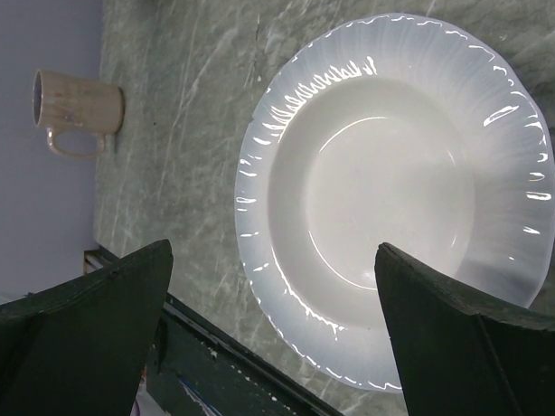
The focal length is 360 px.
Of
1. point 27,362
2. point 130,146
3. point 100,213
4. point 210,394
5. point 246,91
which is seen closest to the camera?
point 27,362

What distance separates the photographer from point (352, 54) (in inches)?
7.94

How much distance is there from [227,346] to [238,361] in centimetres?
2.3

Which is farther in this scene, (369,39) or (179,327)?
(179,327)

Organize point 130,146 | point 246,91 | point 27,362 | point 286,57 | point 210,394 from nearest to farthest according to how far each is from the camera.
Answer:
point 27,362 → point 286,57 → point 246,91 → point 210,394 → point 130,146

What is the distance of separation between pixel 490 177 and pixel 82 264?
2.620 feet

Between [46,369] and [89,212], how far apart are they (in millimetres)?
760

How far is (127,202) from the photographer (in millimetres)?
582

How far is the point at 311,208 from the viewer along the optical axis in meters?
0.277

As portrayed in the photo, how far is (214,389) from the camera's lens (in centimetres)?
38.2

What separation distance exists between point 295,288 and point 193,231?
213 mm

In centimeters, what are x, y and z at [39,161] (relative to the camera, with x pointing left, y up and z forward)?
(45.5, 8.9, 68.0)

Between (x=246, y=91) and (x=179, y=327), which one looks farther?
(x=179, y=327)

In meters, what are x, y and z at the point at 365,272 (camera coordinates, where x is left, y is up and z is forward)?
(-0.060, -0.044, 0.242)

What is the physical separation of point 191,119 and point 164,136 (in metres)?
0.073

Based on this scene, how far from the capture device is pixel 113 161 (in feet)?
2.086

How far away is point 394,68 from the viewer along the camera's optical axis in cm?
18.6

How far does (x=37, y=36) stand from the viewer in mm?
655

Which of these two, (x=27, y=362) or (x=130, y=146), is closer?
(x=27, y=362)

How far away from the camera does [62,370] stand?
0.257ft

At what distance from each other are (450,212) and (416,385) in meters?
0.124

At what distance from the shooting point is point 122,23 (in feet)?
1.979

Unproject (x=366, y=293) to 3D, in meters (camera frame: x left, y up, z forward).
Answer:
(-0.059, -0.057, 0.236)
